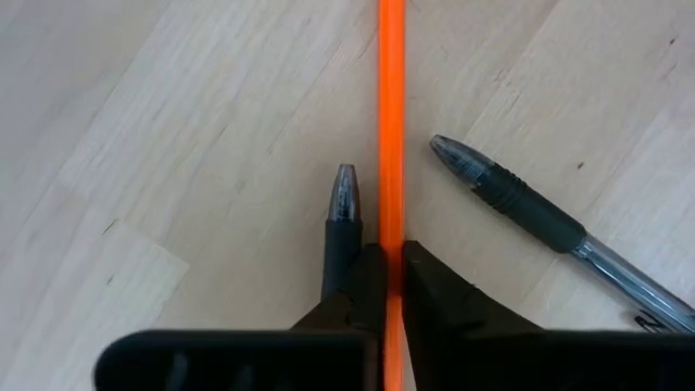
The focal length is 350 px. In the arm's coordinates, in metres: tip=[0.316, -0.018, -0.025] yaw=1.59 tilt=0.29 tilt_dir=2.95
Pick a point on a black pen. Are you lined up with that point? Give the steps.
Black pen: at (341, 248)
Where the gripper would land: (383, 260)
Error right in the picture ≈ -0.014 m
Error up in the picture ≈ 0.007 m
Picture right, in the arm's axes = (cos(yaw), sin(yaw)) = (cos(1.59), sin(1.59)) = (-0.019, 1.000)
Picture up, in the arm's axes = (-sin(yaw), cos(yaw)) = (-1.000, -0.019)
Move = error right * picture right + error up * picture up = -0.014 * (-0.019, 1.000) + 0.007 * (-1.000, -0.019) = (-0.007, -0.014) m
New position = tip + move = (0.316, -0.018) + (-0.007, -0.014) = (0.309, -0.032) m
Distance to move = sqrt((-0.007)^2 + (-0.014)^2) = 0.016 m
Lined up (within 0.02 m)? 0.016 < 0.02, so yes
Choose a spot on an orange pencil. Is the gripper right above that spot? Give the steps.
Orange pencil: at (396, 98)
Where the gripper would land: (383, 260)
Error right in the picture ≈ 0.002 m
Error up in the picture ≈ 0.047 m
Picture right, in the arm's axes = (cos(yaw), sin(yaw)) = (cos(1.59), sin(1.59)) = (-0.019, 1.000)
Picture up, in the arm's axes = (-sin(yaw), cos(yaw)) = (-1.000, -0.019)
Move = error right * picture right + error up * picture up = 0.002 * (-0.019, 1.000) + 0.047 * (-1.000, -0.019) = (-0.047, 0.001) m
New position = tip + move = (0.316, -0.018) + (-0.047, 0.001) = (0.269, -0.017) m
Distance to move = sqrt((-0.047)^2 + 0.001^2) = 0.047 m
Lined up (within 0.02 m)? 0.047 >= 0.02, so no
